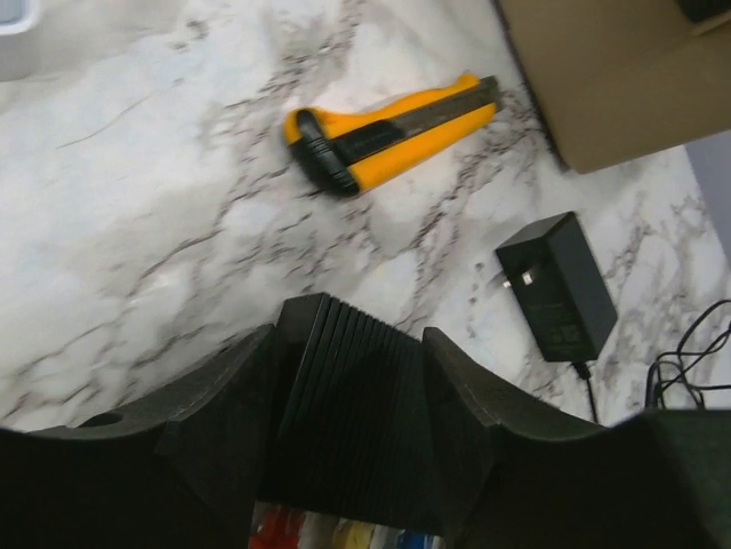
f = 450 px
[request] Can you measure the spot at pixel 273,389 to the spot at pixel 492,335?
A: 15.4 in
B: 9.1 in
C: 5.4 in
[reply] C
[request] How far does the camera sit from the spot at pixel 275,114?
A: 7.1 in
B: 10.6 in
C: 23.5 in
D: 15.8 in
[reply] A
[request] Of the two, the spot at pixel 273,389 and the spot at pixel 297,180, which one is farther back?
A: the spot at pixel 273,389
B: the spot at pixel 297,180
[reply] B
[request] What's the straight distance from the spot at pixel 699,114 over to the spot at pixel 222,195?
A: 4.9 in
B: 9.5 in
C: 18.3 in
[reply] B
